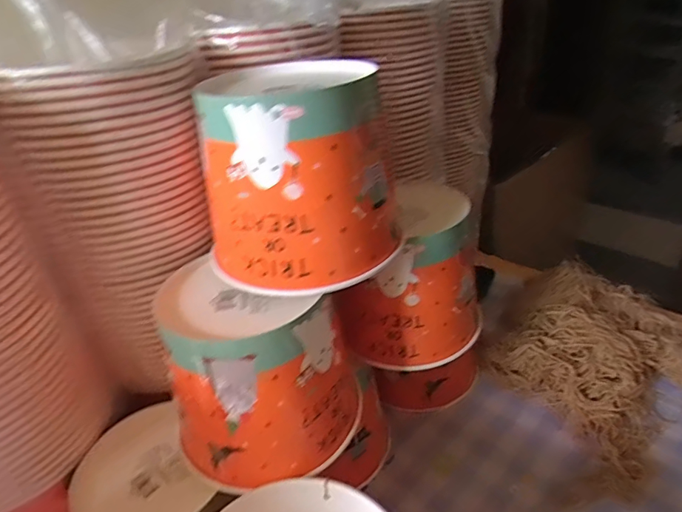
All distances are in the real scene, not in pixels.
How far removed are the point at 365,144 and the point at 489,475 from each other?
38.3 cm

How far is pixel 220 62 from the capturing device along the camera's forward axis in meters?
0.39

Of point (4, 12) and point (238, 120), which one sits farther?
point (4, 12)

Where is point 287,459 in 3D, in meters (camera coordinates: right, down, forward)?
(-0.040, 0.151, 0.348)

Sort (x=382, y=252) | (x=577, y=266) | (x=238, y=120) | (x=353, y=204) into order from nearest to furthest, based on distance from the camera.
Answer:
(x=238, y=120) < (x=353, y=204) < (x=382, y=252) < (x=577, y=266)

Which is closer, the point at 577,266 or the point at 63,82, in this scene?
the point at 63,82

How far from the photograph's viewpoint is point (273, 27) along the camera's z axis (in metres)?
0.40

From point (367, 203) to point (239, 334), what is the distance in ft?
0.42

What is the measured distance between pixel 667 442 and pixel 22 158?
676mm

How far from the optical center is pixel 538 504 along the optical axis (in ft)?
1.53

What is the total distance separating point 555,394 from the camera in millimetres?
562

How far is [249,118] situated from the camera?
290 mm

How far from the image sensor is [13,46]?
1.129ft

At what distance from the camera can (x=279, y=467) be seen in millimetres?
349

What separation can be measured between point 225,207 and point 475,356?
440 mm

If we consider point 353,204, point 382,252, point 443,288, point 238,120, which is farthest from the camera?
point 443,288

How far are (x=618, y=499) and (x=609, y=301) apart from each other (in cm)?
30.2

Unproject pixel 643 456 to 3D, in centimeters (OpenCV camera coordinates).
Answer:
(32.5, 21.6, 50.4)

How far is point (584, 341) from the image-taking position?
56.9 cm

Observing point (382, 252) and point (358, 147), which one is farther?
point (382, 252)

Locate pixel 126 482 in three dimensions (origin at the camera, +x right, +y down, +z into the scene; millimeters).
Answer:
(-176, 186, 385)

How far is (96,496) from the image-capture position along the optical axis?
37.2 cm

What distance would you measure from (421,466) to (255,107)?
0.41 metres
